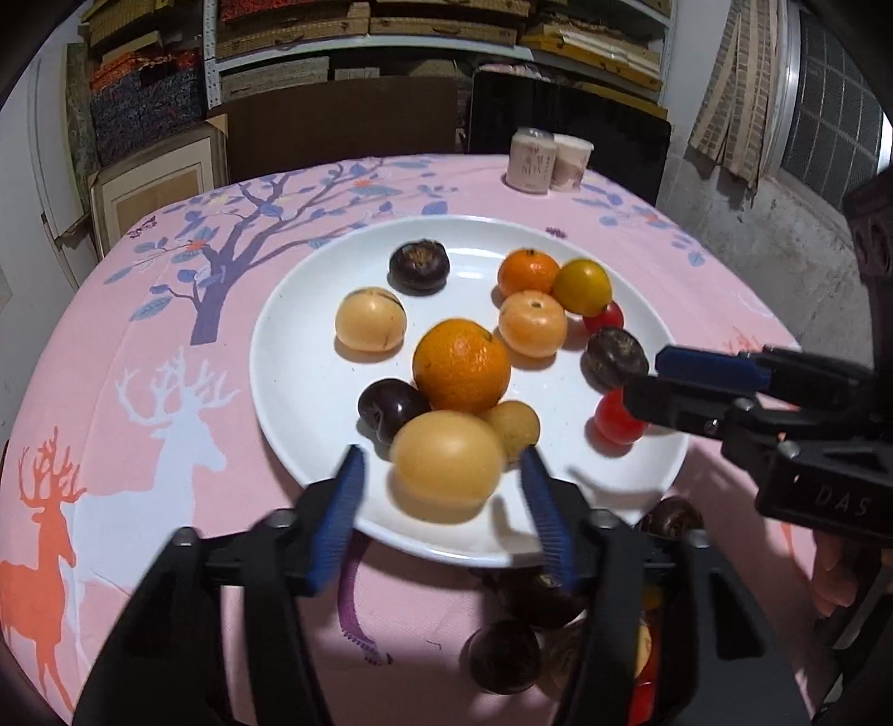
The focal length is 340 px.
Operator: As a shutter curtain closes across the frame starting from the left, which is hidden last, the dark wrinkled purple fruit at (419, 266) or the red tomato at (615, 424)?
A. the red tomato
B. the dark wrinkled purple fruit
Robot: A
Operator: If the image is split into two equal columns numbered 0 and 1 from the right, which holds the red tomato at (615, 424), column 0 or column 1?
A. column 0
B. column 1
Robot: A
